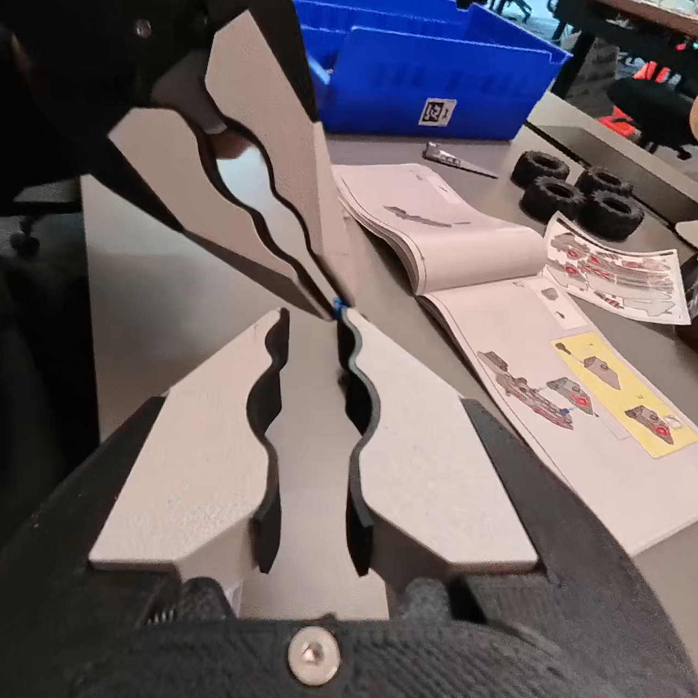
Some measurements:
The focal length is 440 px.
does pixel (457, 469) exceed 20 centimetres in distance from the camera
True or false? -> false
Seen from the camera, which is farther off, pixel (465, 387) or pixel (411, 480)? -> That would be pixel (465, 387).
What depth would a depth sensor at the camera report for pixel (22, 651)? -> Close to 5.0 centimetres.
